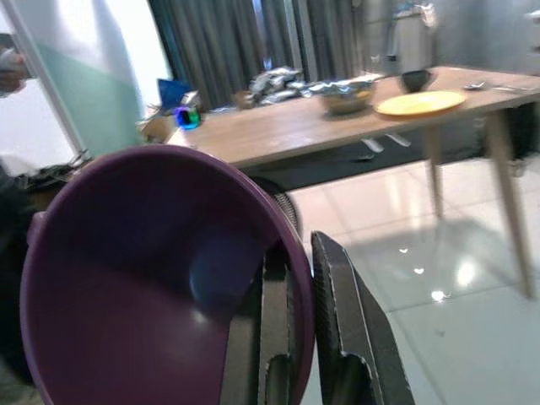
Distance of the spot at pixel column 294, row 337 from the lens in cm? Leave out the unit.

6.8

Distance of the spot at pixel column 354, row 124 from the lens in cm? Leave out the unit.

89.7

Distance of the spot at pixel column 121, row 355 from the lens in cm? Leave out the unit.

11.2

Distance of the spot at pixel column 162, row 213 from the lens in cm? Leave out the unit.

11.9

Distance of the spot at pixel column 77, row 371 from the lens in cm? Leave out the unit.

9.6

